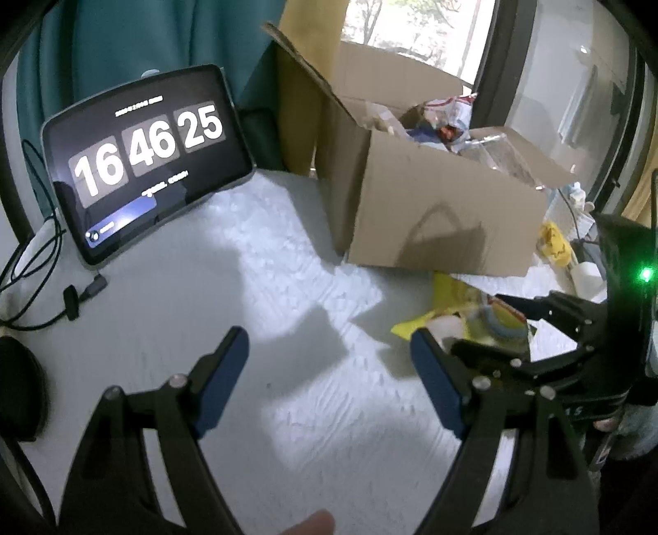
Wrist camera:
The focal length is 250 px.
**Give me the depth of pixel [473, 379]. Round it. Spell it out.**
Seven centimetres

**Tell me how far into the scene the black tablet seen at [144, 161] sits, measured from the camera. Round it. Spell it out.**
Twenty centimetres

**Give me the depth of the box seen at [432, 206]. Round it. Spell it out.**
Nineteen centimetres

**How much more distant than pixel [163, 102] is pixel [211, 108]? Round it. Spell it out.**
Five centimetres

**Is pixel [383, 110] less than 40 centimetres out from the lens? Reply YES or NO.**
YES

